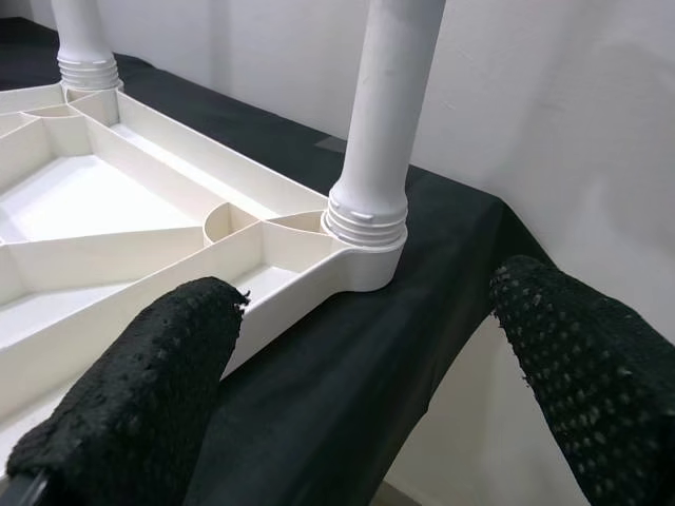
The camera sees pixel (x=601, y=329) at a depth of 7 centimetres.
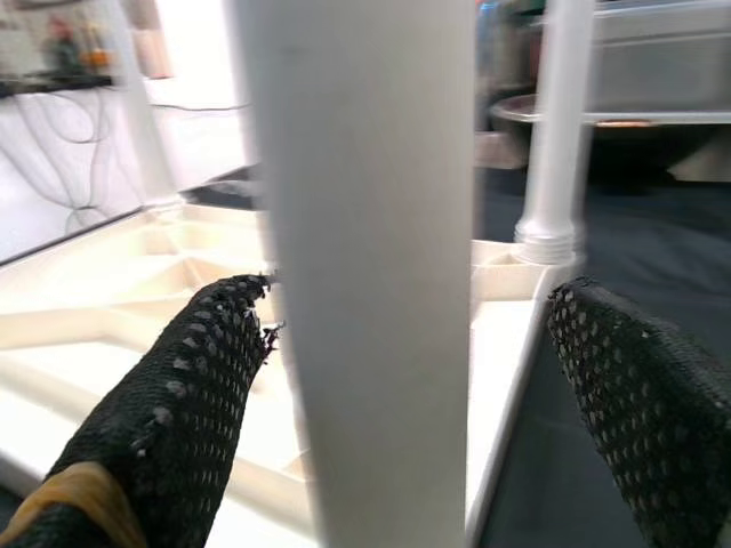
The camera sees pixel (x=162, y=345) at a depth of 7 centimetres.
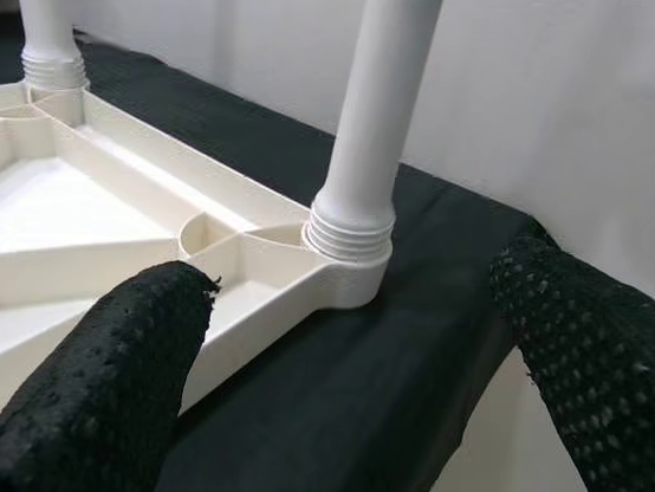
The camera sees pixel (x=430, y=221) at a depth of 47 centimetres.
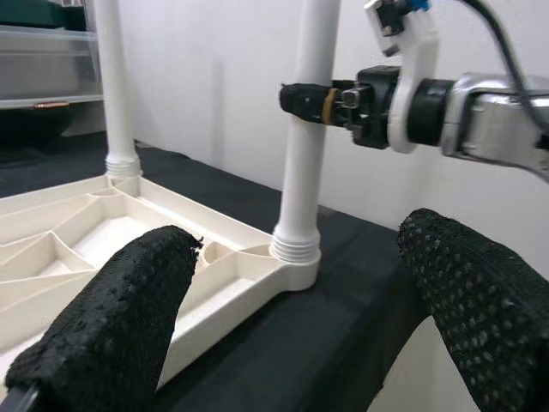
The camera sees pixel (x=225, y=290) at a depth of 38 centimetres.
